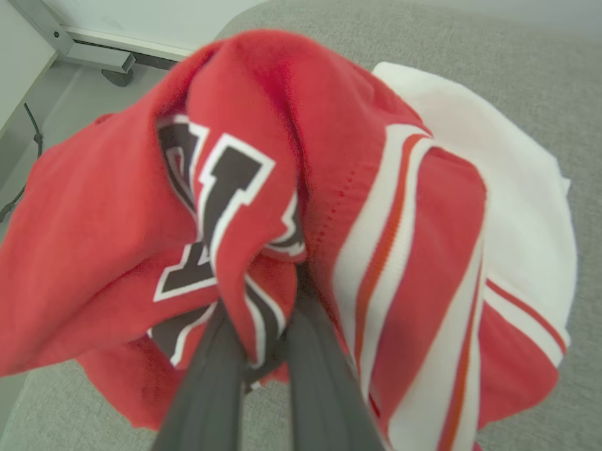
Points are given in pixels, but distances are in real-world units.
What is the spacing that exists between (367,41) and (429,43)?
0.128ft

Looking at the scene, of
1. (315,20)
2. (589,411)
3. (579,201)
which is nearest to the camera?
(589,411)

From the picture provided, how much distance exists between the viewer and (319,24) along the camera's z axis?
21.8cm

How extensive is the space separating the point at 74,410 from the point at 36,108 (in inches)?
29.98

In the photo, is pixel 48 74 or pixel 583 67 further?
pixel 48 74

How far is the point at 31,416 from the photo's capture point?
0.163m

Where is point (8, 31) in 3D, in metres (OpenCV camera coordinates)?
(-0.543, -0.364, 0.476)

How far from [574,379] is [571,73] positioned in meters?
0.164

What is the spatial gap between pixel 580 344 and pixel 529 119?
112 millimetres

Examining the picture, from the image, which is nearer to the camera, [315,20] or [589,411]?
[589,411]

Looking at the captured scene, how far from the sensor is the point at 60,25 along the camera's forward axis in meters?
0.564

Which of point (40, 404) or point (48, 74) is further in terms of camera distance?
point (48, 74)

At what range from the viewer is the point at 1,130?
521mm

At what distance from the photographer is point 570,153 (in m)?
0.163

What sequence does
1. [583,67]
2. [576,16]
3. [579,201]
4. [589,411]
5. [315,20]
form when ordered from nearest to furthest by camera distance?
[589,411]
[579,201]
[583,67]
[315,20]
[576,16]

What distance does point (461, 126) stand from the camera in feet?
0.498

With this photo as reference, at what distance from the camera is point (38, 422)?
160 mm

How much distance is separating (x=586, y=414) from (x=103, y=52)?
0.827m

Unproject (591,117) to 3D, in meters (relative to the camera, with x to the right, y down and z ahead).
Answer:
(0.153, -0.057, 0.171)

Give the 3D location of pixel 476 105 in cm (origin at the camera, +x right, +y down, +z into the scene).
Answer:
(8.0, -5.6, 14.8)

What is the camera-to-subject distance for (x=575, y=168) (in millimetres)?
160

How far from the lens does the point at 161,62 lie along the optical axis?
61.1 centimetres

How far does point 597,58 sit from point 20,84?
2.729 ft
